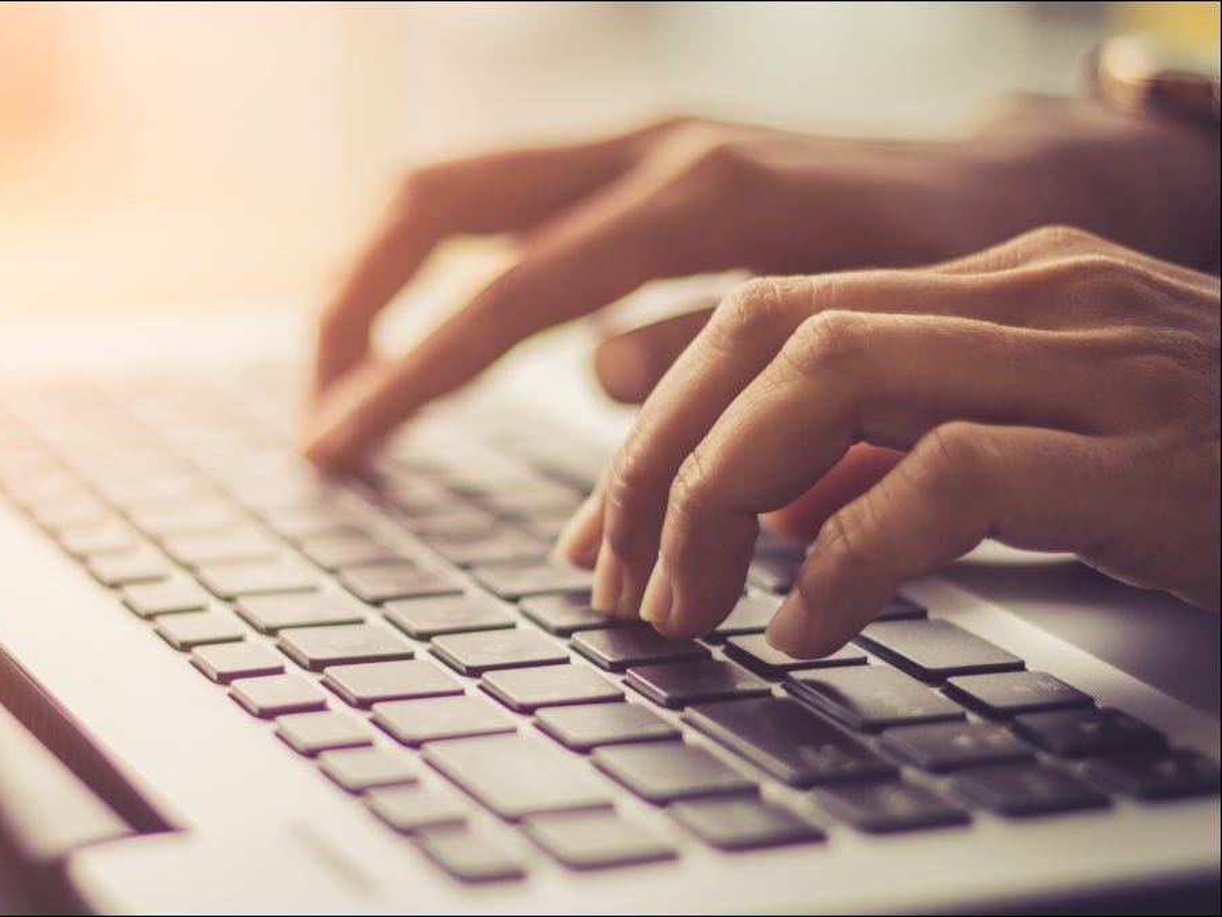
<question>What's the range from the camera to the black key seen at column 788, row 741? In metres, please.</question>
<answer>0.339 metres.</answer>
